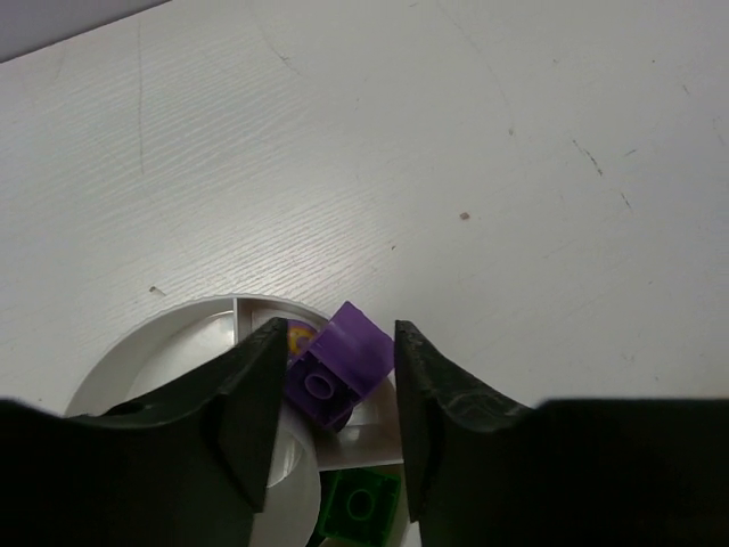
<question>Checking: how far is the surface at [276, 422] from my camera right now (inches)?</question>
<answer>That's 5.1 in.</answer>
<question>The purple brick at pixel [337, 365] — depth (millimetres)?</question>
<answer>Roughly 176 mm.</answer>
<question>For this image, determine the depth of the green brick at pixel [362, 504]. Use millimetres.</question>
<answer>Roughly 200 mm.</answer>
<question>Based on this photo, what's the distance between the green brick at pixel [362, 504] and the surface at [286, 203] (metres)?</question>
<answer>It's about 0.181 m.</answer>
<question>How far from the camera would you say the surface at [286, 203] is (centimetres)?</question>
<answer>Its depth is about 29.0 cm.</answer>
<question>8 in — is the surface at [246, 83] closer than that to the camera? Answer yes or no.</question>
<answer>No.</answer>
